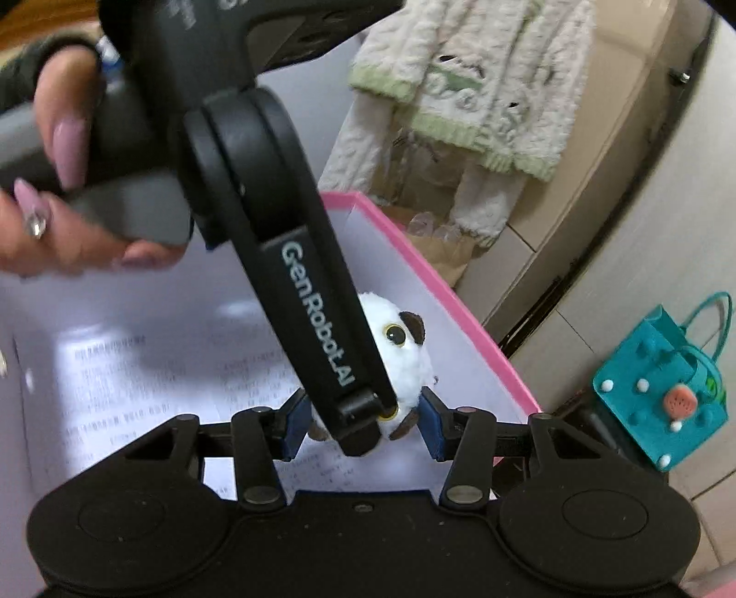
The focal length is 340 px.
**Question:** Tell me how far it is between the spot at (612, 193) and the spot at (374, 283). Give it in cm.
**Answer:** 97.6cm

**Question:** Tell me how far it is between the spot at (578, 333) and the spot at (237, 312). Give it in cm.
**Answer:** 81.9cm

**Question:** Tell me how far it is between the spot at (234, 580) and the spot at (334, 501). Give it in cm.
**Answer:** 2.5cm

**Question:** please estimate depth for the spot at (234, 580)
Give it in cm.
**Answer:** 3.2cm

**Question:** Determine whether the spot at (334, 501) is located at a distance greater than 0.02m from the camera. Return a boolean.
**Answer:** true

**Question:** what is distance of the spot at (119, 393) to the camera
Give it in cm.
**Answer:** 18.5cm

